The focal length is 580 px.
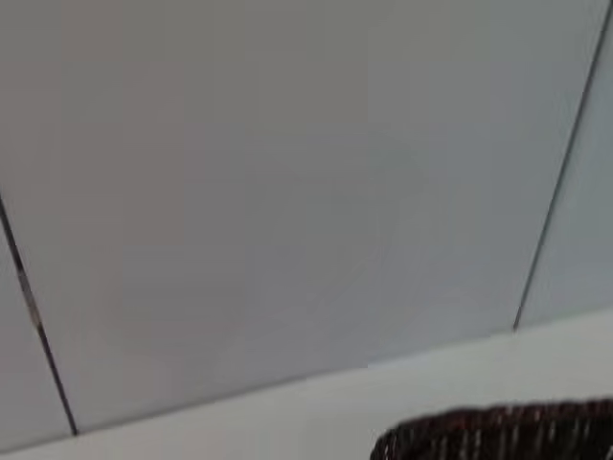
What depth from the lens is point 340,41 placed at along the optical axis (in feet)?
1.369

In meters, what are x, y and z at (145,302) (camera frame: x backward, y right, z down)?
(-0.489, -0.129, 0.058)

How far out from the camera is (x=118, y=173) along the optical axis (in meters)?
0.422

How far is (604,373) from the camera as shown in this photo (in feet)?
2.043

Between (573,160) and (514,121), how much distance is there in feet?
0.286

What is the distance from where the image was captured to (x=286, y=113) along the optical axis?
1.431 ft

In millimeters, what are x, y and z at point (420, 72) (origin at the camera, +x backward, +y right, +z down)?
(-451, 93, -123)

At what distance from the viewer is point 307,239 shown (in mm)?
508

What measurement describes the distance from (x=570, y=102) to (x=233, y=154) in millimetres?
297

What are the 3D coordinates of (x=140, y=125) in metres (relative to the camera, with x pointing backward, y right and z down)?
(-0.406, -0.111, -0.075)

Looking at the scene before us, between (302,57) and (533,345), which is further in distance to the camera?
(533,345)

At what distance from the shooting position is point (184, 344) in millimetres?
522

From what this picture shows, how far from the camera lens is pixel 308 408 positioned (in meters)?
0.587

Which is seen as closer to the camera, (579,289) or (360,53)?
(360,53)

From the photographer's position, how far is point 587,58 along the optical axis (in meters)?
0.488

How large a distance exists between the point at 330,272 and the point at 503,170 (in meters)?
0.181

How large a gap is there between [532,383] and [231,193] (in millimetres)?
382

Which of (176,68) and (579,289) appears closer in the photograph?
(176,68)

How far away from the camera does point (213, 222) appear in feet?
1.541

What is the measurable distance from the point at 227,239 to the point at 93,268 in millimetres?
107

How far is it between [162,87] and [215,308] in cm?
20.2
